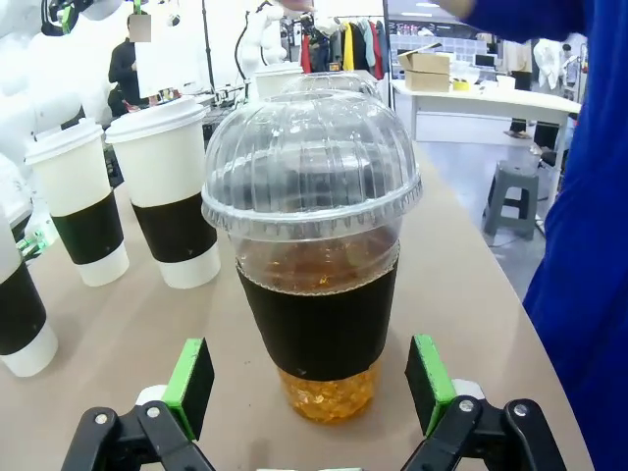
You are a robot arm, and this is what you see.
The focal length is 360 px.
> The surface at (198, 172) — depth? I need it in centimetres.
28.6 centimetres.
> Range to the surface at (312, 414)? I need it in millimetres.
196 millimetres.
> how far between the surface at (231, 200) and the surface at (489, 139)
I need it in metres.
4.572 metres.
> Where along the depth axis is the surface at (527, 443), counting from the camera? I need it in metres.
0.069 metres.
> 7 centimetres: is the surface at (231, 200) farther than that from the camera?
Yes.
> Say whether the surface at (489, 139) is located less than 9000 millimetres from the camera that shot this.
Yes.
